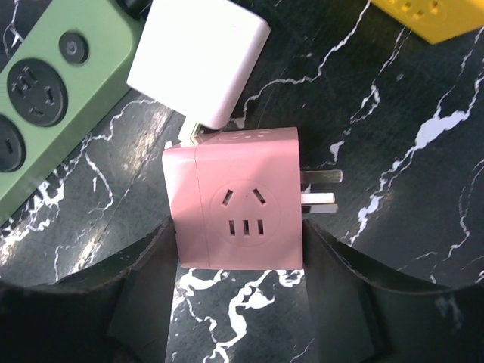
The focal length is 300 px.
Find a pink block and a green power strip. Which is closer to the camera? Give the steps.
Pink block: pixel (234, 184), depth ≈ 12.5 cm
Green power strip: pixel (64, 77), depth ≈ 15.7 cm
Depths: 12.5 < 15.7
Closer to the camera: pink block
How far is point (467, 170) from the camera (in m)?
0.162
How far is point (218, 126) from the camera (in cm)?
15.0
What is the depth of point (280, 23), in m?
0.157
